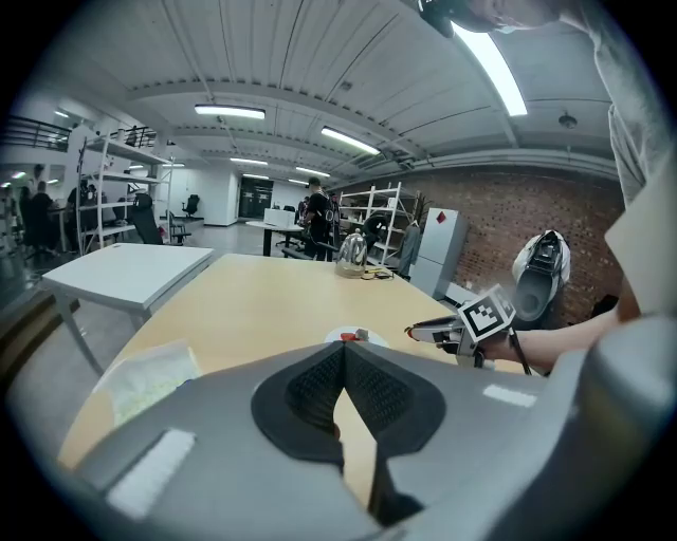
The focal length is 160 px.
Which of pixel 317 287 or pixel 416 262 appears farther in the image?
pixel 416 262

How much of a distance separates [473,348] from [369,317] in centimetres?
30.1

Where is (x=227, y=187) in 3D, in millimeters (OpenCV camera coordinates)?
(-4046, -2818, 4695)

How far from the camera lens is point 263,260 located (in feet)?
2.58

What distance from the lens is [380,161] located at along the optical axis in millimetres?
3327

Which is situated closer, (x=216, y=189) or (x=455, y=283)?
(x=455, y=283)

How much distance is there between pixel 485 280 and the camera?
2026 millimetres

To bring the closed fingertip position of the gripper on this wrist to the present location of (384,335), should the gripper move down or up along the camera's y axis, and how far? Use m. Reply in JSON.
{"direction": "down", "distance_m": 0.135}

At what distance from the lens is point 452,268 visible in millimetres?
2401

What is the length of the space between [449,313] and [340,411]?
22.76 inches

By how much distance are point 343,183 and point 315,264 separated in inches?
203.31

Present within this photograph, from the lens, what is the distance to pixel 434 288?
2.30 metres

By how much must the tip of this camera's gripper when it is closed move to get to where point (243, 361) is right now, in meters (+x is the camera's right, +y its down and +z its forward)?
(-0.188, 0.126, 0.134)

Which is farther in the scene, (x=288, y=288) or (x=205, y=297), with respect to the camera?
(x=288, y=288)

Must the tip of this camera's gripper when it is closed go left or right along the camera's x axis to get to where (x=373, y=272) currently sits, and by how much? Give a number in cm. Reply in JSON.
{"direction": "right", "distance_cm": 18.1}

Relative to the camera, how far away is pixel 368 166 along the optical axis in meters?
3.78

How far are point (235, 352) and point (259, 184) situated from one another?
20.209 feet

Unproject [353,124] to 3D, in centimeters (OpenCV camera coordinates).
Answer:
(21.4, -233.1, 210.6)

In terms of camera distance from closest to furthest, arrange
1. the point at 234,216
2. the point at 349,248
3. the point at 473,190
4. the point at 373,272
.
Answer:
1. the point at 349,248
2. the point at 373,272
3. the point at 473,190
4. the point at 234,216

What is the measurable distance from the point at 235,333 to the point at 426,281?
268.7 cm

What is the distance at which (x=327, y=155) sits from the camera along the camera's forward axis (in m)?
3.80

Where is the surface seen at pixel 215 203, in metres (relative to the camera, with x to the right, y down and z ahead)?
(-4.575, -2.284, 4.727)

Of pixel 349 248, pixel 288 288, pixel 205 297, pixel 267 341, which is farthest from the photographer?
pixel 349 248

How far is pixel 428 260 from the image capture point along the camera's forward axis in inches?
94.54

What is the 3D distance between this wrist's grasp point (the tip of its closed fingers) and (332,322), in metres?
0.33

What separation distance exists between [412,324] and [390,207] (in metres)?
3.28

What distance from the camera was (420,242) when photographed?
107.68 inches
